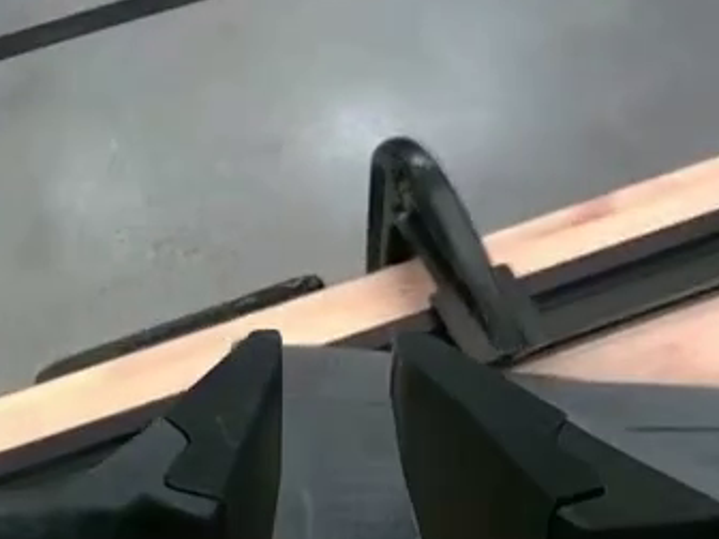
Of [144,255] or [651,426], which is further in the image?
[144,255]

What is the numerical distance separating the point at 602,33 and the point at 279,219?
0.680 meters

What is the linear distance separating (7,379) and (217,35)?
2.415 ft

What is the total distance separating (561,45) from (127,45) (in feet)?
2.624

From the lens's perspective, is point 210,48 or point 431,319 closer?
point 431,319

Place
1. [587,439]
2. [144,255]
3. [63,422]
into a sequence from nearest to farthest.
[587,439]
[63,422]
[144,255]

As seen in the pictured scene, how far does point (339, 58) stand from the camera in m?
1.257

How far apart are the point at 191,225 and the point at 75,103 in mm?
364

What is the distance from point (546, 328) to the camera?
8.55 inches

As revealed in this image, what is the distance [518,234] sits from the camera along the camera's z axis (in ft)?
0.743

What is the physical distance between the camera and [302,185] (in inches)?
44.25

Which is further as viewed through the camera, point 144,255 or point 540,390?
point 144,255

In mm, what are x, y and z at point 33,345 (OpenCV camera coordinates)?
(-492, 115, 988)

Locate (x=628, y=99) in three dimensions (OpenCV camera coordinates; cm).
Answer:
(43.8, -28.4, 121.4)

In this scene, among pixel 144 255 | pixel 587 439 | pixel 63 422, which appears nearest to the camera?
pixel 587 439

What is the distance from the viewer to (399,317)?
0.681ft

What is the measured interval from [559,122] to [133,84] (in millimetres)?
749

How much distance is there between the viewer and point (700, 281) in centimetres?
22.6

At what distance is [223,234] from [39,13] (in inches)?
26.87

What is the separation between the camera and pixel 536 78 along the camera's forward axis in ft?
4.062

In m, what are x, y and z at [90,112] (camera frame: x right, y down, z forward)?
(-0.489, -0.287, 1.196)

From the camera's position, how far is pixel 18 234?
3.534 ft

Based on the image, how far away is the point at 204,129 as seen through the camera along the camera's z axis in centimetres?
117.9
